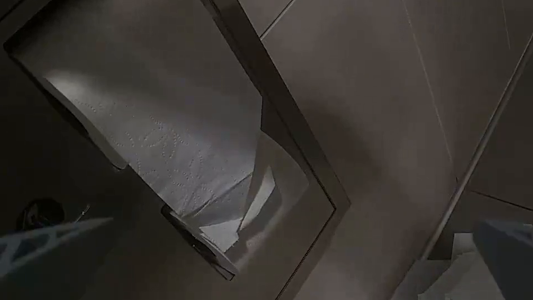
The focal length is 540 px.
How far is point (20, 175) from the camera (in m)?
0.378
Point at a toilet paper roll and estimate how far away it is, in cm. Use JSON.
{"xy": [149, 111], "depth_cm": 38.8}
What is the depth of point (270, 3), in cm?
55.1
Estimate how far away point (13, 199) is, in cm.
37.6
